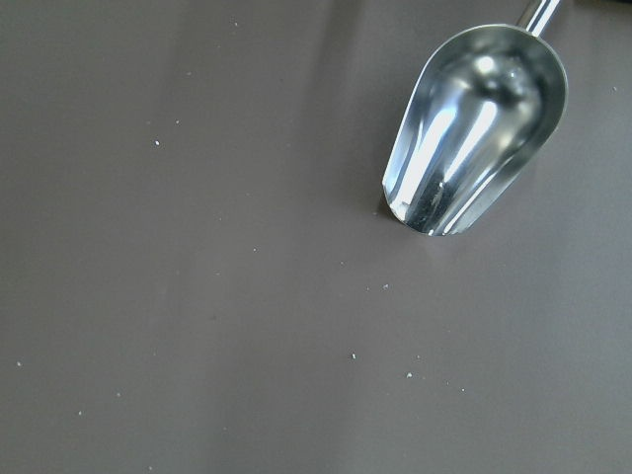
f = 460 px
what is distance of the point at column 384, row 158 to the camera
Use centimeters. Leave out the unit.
34.5

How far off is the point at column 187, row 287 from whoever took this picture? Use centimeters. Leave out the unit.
34.2

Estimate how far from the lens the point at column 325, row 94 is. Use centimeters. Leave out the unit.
35.9

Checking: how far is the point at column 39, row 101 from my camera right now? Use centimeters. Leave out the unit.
38.2

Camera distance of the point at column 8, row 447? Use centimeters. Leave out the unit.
33.4

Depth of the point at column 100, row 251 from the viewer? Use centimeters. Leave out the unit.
35.4

